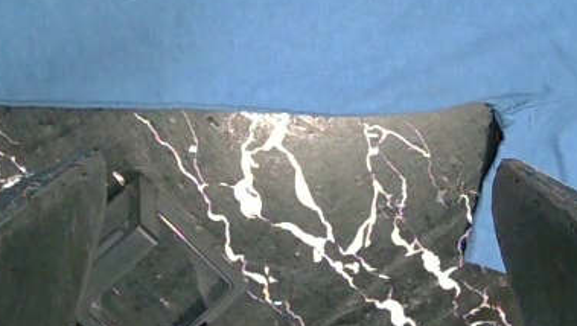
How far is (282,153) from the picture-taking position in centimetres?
33.2

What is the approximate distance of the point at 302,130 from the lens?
33.1 centimetres

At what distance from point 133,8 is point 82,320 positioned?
149 millimetres

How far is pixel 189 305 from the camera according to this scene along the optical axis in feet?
1.116

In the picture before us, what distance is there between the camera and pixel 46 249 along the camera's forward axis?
12.2 centimetres

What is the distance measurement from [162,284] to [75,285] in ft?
0.655

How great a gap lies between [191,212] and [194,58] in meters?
0.077

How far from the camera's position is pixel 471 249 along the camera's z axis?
1.200ft

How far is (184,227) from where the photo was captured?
0.328 meters

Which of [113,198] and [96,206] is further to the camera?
[113,198]

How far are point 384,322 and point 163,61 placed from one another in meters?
0.186

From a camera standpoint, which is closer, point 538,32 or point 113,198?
point 113,198

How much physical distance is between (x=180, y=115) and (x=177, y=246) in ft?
0.213

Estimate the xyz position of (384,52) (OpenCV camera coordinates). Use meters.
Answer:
(0.048, -0.055, 0.325)

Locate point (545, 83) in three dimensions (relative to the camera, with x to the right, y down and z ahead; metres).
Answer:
(0.136, -0.042, 0.342)

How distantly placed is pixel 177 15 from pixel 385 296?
0.614 feet

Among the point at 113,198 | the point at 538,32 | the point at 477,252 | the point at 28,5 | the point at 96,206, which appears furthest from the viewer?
the point at 477,252

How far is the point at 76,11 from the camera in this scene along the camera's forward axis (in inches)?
11.37

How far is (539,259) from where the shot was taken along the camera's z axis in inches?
4.84

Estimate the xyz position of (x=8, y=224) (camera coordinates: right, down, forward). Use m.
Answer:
(-0.044, 0.009, 0.105)

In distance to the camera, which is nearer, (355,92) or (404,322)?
(355,92)

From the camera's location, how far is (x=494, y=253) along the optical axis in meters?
0.366

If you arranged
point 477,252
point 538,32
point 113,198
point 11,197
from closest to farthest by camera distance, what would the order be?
point 11,197 → point 113,198 → point 538,32 → point 477,252
